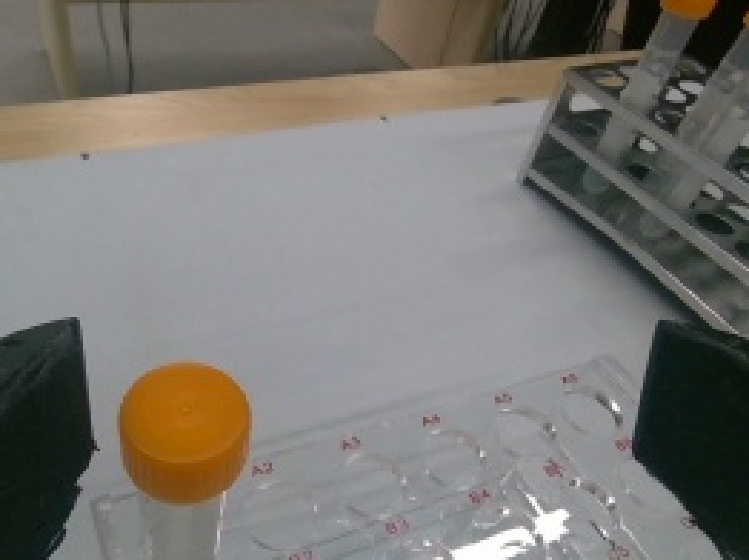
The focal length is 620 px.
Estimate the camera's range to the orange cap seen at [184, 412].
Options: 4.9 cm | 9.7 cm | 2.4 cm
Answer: 9.7 cm
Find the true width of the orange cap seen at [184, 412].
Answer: 1.9 cm
